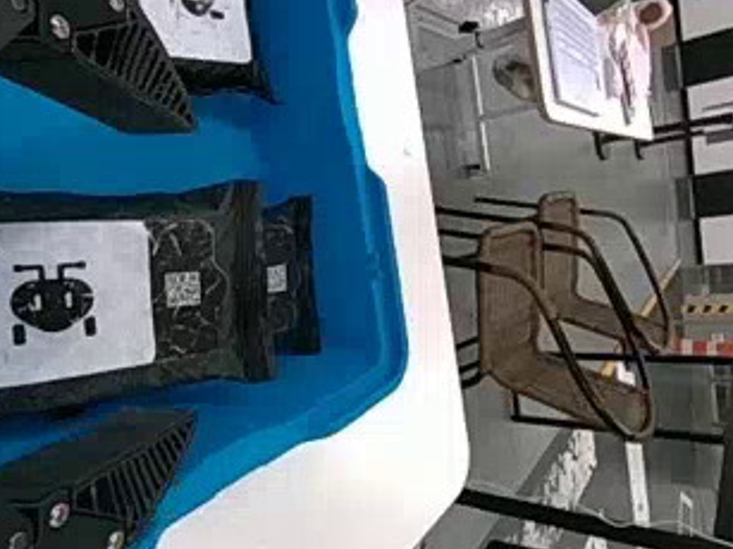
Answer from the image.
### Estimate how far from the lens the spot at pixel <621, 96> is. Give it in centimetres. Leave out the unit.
140.1

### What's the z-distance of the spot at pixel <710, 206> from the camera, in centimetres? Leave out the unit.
676.5

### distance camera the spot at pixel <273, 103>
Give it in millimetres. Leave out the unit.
300

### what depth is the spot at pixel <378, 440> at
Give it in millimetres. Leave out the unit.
409

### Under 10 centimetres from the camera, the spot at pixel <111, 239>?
No

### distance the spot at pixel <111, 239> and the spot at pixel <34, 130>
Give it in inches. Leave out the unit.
2.6

